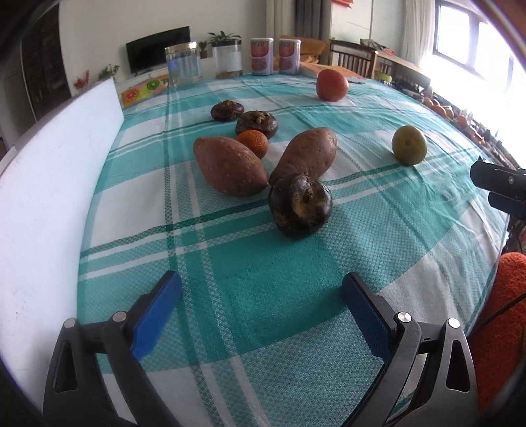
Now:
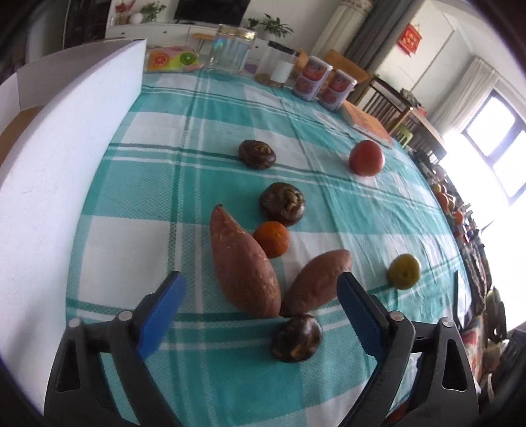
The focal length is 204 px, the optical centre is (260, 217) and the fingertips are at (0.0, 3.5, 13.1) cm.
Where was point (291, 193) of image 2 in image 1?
[257, 112]
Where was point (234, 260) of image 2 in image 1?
[210, 149]
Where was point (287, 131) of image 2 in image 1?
[253, 95]
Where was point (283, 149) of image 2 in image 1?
[252, 104]
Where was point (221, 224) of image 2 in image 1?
[199, 141]
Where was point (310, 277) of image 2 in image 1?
[291, 147]
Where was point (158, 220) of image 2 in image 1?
[154, 170]
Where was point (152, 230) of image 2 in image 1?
[150, 177]
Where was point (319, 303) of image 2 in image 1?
[308, 164]
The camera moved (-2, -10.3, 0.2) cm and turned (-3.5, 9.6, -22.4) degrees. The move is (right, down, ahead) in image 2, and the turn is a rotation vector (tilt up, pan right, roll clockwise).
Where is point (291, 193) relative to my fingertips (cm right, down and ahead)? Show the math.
In image 1: (257, 112)
Lens distortion: too large to triangulate
Depth by eye ~ 19.3 cm
Right of the camera = (x - centre x) * depth / focal length = (291 - 260) * 19.3 / 204 = 2.9 cm
Down from the camera = (y - centre y) * depth / focal length = (193 - 217) * 19.3 / 204 = -2.3 cm
Offset = (right, down, depth) - fingertips = (2.9, -2.3, 19.3) - (0.0, 3.5, 13.1) = (2.9, -5.8, 6.2) cm
If I closed now, would that point be between the fingertips? no
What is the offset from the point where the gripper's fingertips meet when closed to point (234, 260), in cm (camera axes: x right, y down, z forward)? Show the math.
In image 1: (210, 149)
Lens distortion: small
Corrected for the turn = (210, 149) rotated by (3.5, -9.6, 22.4) degrees = (206, 110)
Shift in y = 110 - 260 = -150 px
Pixels from centre = 110 - 217 = -107 px
Depth = (focal length * move down - pixels from centre * move ahead) / shift = (204 * (-10.3) - (-107) * 0.2) / (-150) = (-2101.2 - (-21.4)) / (-150) = -2079.8 / (-150) = 13.9 cm
Right of the camera = (x - centre x) * depth / focal length = (234 - 260) * 13.9 / 204 = -1.8 cm
Down from the camera = (y - centre y) * depth / focal length = (260 - 217) * 13.9 / 204 = 2.9 cm
Offset = (right, down, depth) - fingertips = (-1.8, 2.9, 13.9) - (0.0, 3.5, 13.1) = (-1.8, -0.6, 0.8) cm
If I closed now, would that point be between the fingertips? maybe
